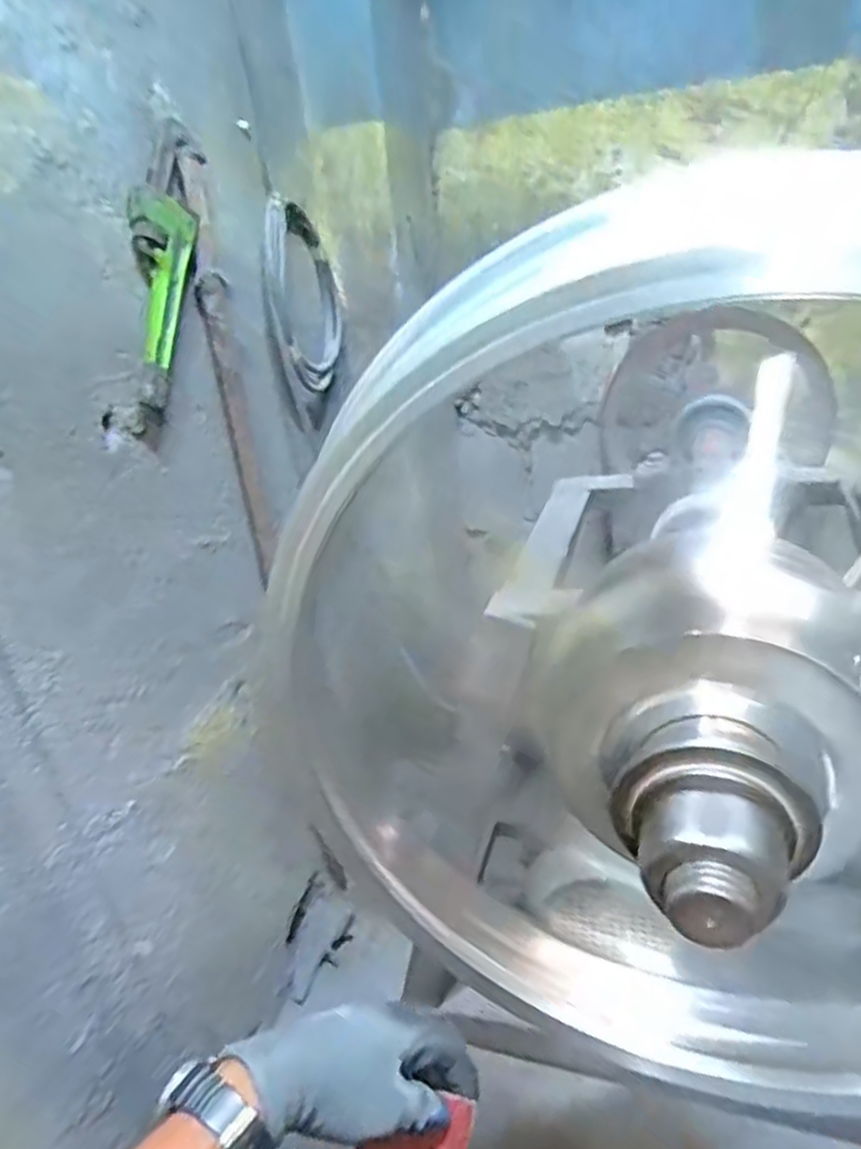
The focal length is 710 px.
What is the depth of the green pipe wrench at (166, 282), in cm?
68.2
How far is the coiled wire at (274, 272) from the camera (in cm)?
89.7
